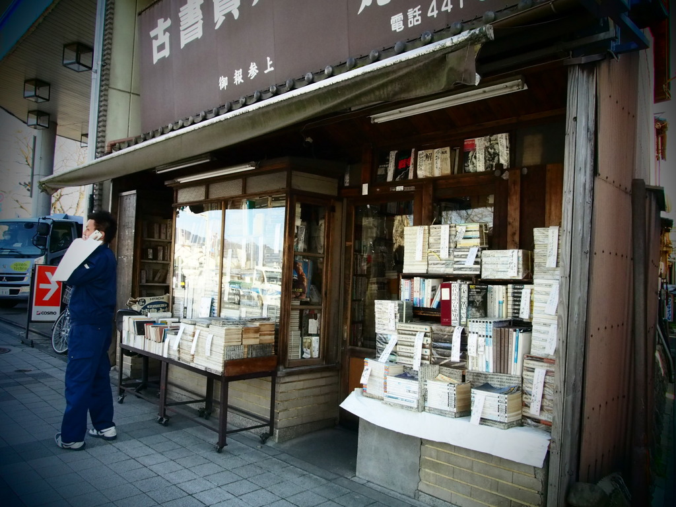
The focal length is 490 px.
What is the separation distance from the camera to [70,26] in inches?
390

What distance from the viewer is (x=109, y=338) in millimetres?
5508

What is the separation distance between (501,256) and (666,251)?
11.6 meters

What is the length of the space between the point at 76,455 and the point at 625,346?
214 inches

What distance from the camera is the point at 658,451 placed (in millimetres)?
5840

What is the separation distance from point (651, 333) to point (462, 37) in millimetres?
3855

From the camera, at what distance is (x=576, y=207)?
133 inches

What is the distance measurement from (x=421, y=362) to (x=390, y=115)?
8.03ft

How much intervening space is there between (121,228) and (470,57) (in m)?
7.55

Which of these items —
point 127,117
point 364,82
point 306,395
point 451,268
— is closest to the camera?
point 364,82

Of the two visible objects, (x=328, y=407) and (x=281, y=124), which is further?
(x=328, y=407)

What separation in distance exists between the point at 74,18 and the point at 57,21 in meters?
0.37

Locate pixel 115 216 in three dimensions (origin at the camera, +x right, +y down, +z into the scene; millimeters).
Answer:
(-4064, -668, 8945)

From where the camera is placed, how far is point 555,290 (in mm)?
3969

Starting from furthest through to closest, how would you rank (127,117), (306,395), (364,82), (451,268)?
(127,117)
(306,395)
(451,268)
(364,82)

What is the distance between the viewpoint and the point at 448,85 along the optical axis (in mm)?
3127

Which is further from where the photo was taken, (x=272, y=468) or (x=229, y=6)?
(x=229, y=6)

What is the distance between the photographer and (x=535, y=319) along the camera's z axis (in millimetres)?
4020

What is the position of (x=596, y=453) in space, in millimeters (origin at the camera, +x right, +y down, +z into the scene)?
(1996, 1542, 3787)

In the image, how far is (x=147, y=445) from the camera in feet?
18.1

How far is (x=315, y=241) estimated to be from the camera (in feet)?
20.9

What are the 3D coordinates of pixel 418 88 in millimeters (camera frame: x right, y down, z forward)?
(549, -1118, 3328)

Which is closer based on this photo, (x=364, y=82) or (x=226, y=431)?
(x=364, y=82)
